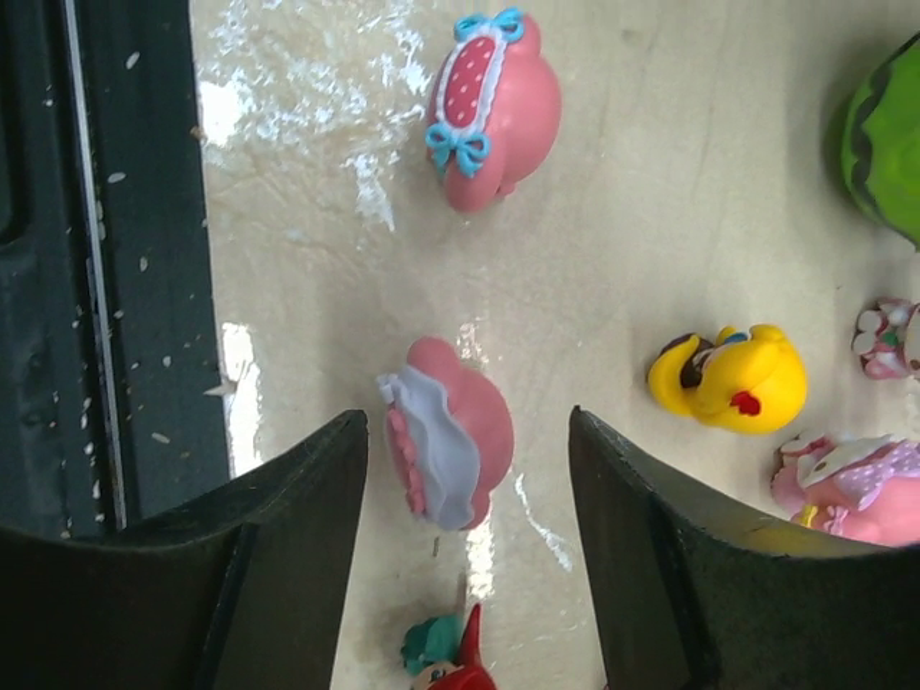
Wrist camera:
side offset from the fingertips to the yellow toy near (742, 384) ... right by 0.084 m
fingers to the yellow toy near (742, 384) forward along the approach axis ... 0.022 m
